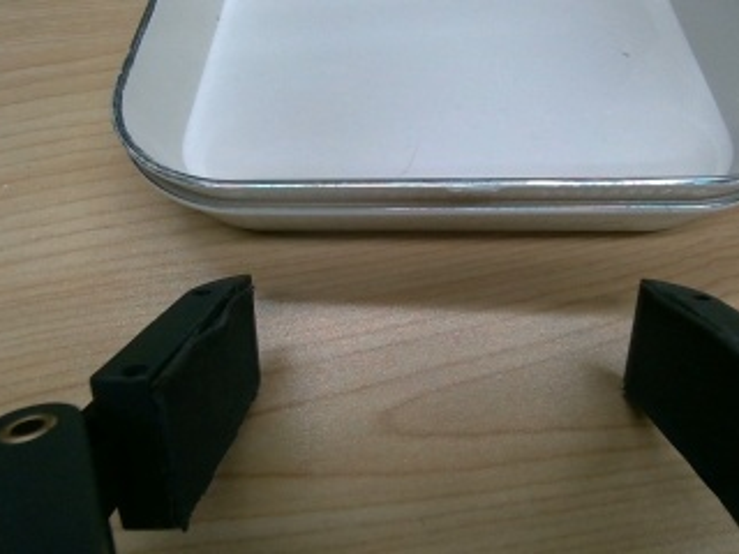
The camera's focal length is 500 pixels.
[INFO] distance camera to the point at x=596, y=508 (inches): 3.5
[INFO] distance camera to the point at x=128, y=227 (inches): 4.9
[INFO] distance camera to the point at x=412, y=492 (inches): 3.6
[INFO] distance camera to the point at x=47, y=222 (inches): 5.0
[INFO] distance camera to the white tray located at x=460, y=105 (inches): 5.2
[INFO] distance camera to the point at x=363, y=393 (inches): 4.0
